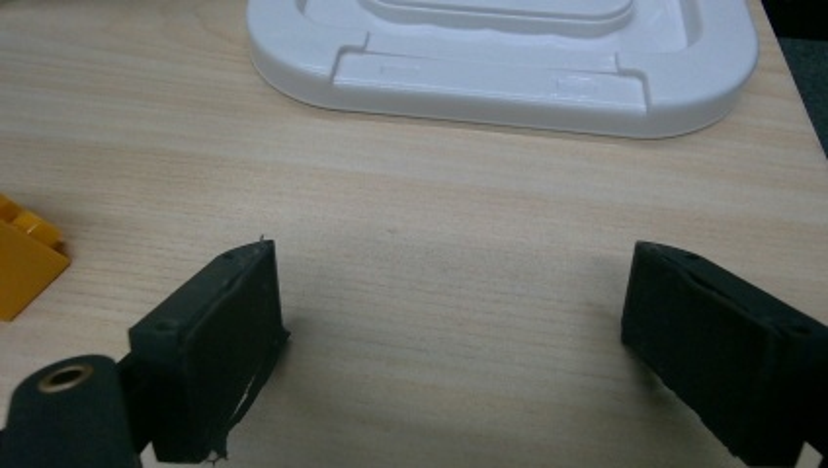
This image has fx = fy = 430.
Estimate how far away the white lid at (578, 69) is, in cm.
13.1
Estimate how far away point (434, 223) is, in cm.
11.5
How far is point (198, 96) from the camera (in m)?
0.14
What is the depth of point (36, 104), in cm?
13.8
